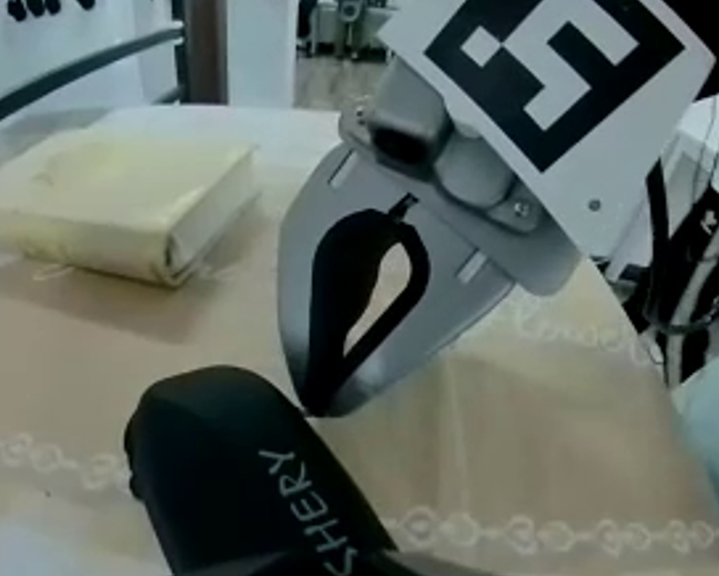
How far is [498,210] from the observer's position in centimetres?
13.1

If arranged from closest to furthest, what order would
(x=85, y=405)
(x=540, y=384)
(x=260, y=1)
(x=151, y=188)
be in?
(x=85, y=405) < (x=540, y=384) < (x=151, y=188) < (x=260, y=1)

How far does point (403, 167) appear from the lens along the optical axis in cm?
14.4

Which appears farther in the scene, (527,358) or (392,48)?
(527,358)

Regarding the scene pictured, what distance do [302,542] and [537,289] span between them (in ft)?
0.376

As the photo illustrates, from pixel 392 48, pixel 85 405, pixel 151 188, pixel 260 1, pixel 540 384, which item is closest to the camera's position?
pixel 392 48

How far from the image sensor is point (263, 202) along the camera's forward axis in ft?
1.142

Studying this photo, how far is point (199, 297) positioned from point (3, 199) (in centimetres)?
18.1

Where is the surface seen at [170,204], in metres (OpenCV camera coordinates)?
(-0.120, -0.057, 0.242)

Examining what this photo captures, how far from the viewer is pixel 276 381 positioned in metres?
0.202

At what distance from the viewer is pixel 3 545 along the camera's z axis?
110 millimetres

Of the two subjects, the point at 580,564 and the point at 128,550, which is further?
the point at 580,564

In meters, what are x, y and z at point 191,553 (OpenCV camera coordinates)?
(-0.051, 0.080, 0.098)

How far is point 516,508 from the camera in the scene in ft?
0.540

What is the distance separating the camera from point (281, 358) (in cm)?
21.6

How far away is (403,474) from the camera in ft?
0.563

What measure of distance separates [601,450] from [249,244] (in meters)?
0.271

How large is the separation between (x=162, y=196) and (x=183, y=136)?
26.6cm

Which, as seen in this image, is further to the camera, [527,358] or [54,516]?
[527,358]

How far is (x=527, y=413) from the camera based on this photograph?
0.687ft

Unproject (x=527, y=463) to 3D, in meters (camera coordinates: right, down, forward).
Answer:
(0.088, 0.087, 0.184)

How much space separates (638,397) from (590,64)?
0.742 ft

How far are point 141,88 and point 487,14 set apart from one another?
12.435 ft
